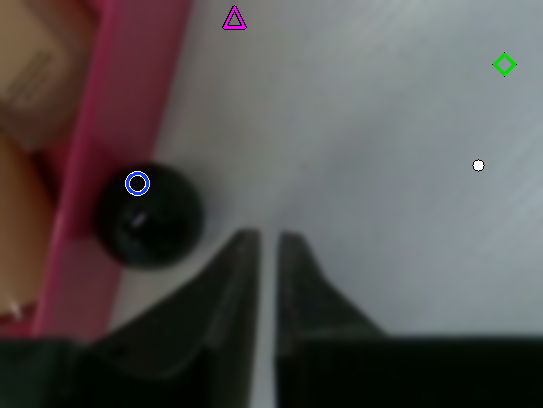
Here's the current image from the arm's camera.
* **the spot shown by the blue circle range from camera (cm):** 15.6
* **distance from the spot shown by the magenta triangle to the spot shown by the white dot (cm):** 8.1
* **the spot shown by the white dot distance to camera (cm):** 16.2
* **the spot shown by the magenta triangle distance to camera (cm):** 17.0
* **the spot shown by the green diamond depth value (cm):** 15.3
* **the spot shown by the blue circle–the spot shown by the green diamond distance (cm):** 10.2
